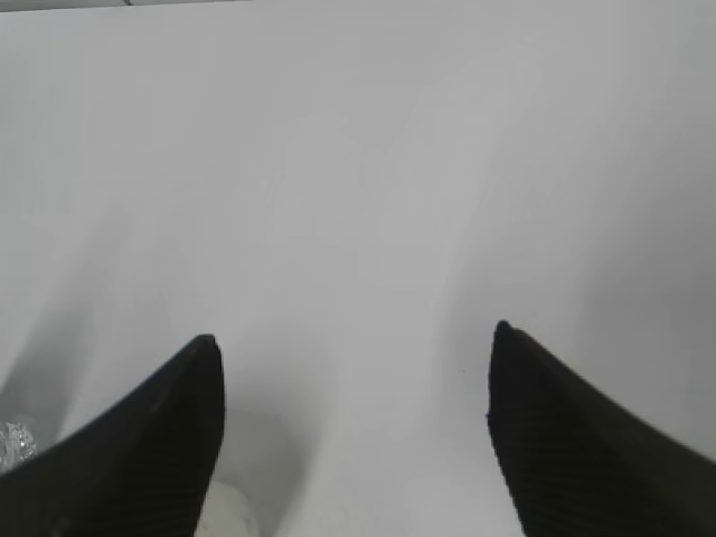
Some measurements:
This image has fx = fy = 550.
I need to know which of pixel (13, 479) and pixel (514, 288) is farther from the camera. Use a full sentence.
From the camera's viewpoint, the farther of pixel (13, 479) and pixel (514, 288) is pixel (514, 288).
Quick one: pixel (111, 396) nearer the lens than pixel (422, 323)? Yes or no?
No
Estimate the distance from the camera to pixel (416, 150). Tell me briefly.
The depth at pixel (416, 150) is 0.323 m.
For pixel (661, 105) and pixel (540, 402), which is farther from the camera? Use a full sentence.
Ranking pixel (661, 105) and pixel (540, 402) by depth, the farther comes out as pixel (661, 105).
